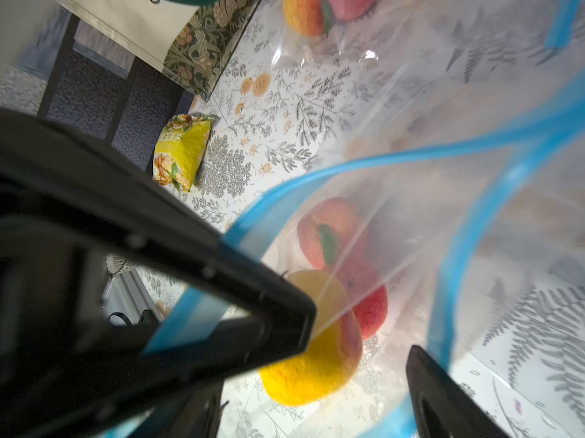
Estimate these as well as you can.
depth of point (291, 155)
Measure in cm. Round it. 34 cm
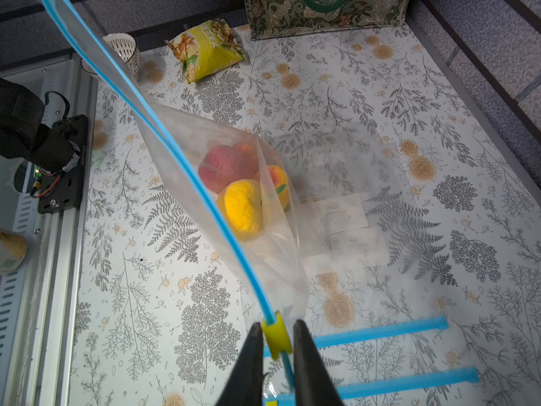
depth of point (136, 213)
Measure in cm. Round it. 40 cm
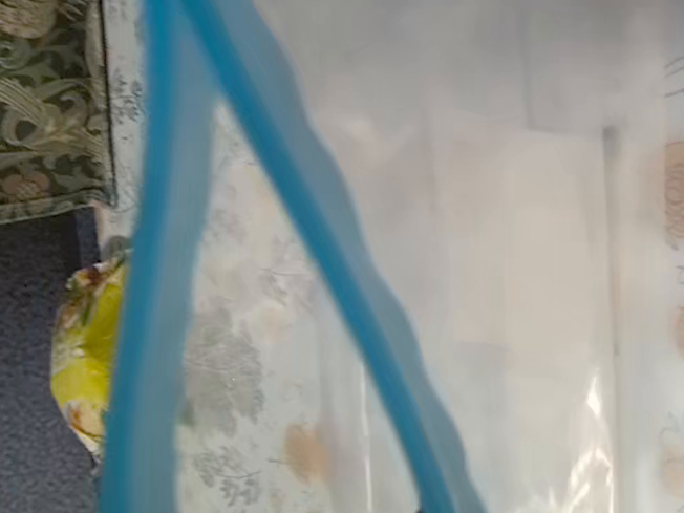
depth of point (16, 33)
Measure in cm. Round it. 56 cm
